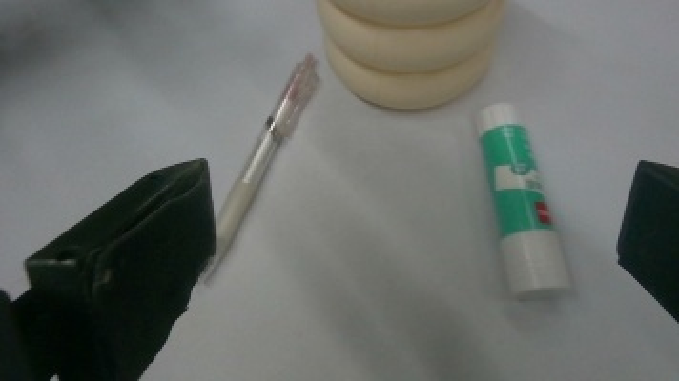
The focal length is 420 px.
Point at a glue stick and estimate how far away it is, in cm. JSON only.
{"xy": [538, 273], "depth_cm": 17.5}
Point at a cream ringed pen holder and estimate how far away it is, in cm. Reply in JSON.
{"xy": [411, 8], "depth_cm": 17.6}
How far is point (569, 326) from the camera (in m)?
0.185
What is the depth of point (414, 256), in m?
0.205
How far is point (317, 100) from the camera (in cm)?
25.6
